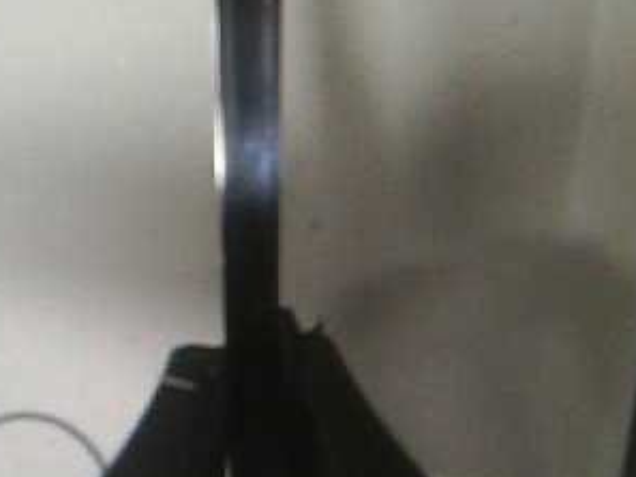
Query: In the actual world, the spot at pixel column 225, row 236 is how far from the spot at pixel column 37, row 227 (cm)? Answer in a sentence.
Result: The direct distance between the spot at pixel column 225, row 236 and the spot at pixel column 37, row 227 works out to 4 cm.
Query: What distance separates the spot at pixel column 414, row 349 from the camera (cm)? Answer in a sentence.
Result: Looking through the camera, the spot at pixel column 414, row 349 is about 14 cm away.
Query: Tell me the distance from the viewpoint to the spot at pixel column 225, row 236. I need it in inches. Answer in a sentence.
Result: The depth of the spot at pixel column 225, row 236 is 4 in.
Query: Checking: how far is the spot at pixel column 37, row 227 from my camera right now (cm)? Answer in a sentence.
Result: From where the picture was taken, the spot at pixel column 37, row 227 is about 14 cm away.
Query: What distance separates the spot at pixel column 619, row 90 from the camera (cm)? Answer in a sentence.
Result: The spot at pixel column 619, row 90 has a depth from the camera of 12 cm.
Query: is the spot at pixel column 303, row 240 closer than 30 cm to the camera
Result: yes
